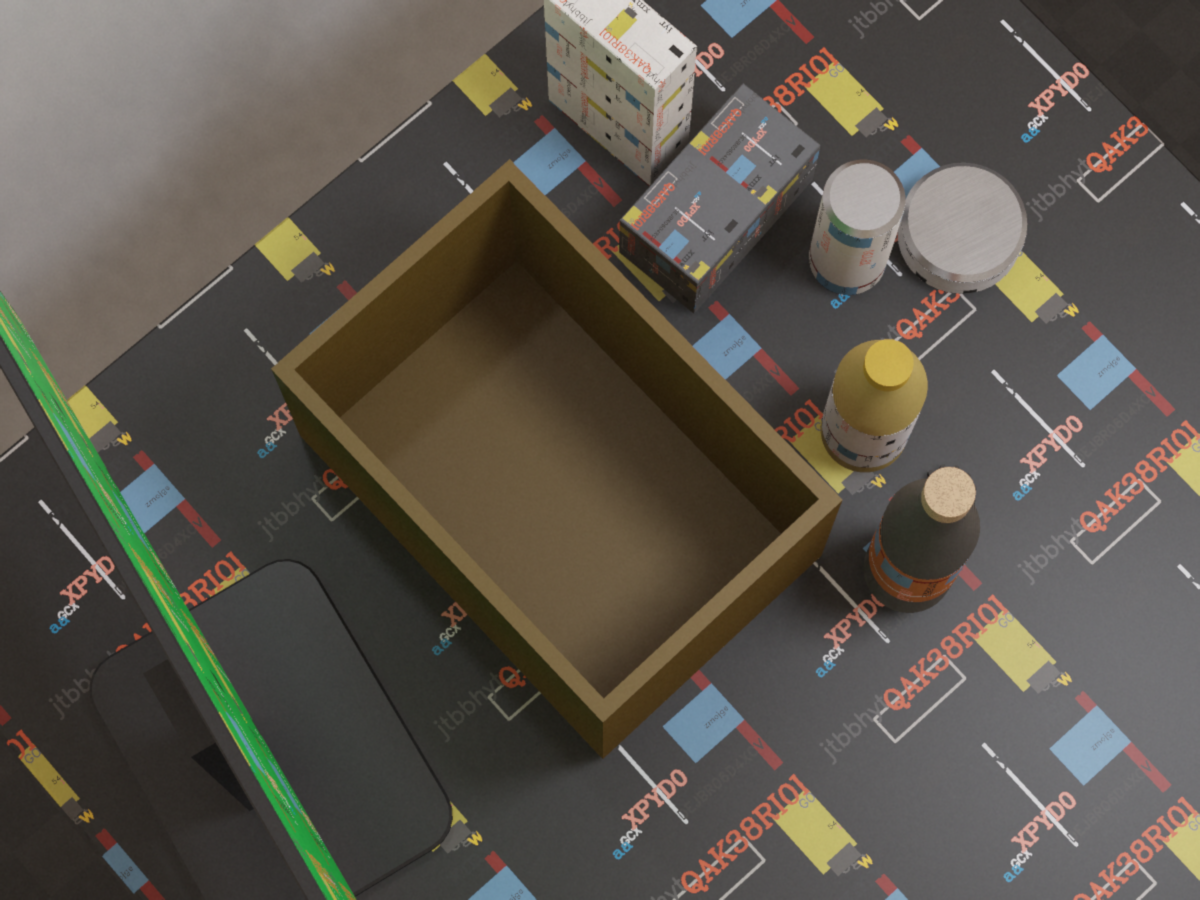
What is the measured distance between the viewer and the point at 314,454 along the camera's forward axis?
1.900 m

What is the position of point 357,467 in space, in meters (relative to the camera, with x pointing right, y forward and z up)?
(-0.151, 1.753, -0.011)

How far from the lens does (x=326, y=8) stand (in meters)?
2.322

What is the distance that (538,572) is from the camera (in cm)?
187.8

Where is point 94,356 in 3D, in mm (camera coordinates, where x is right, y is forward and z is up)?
(-462, 2574, 85)

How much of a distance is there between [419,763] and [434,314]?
298 millimetres

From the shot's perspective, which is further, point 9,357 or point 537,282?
point 537,282

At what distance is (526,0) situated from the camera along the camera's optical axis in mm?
2660

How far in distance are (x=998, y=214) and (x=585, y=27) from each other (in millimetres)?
326

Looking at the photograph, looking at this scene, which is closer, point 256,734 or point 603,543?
point 256,734

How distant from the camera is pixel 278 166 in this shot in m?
2.531

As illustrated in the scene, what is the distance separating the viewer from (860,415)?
1776 mm

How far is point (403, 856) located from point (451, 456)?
0.270m

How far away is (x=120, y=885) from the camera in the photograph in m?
2.576

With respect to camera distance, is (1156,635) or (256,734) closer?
(256,734)

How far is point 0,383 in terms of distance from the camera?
2.457 m

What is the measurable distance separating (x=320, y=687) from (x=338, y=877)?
0.826ft
